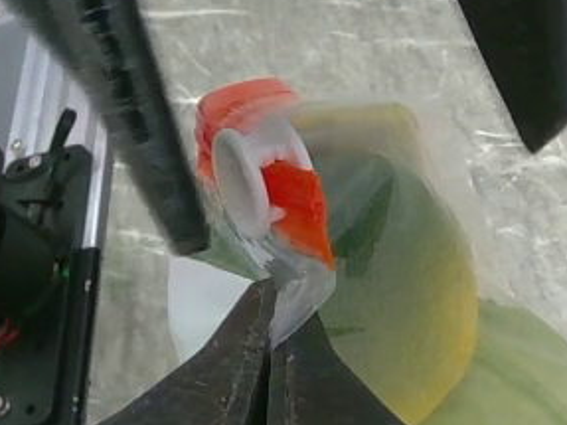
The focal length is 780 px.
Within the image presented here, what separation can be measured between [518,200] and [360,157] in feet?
0.870

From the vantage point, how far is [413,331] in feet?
0.532

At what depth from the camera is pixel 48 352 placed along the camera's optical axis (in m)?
0.485

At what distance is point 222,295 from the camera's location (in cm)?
16.2

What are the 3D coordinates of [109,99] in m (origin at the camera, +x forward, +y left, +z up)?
(0.087, 0.019, 0.012)

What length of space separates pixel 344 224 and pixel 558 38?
7.4 cm

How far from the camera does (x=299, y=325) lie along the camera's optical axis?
0.389ft

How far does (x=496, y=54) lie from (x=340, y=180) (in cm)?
6.7

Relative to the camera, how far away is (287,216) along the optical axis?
0.108 m

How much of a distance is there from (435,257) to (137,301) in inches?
13.69

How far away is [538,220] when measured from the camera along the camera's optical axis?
16.33 inches

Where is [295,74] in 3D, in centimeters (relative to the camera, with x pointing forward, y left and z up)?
(52.8, -0.8, 9.4)

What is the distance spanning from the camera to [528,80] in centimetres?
10.6

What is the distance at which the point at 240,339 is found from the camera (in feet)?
0.366

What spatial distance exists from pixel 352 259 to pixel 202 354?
0.206 feet

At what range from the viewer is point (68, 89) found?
1.978 feet

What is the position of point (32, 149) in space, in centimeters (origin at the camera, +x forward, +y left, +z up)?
(58.5, 18.7, 4.7)
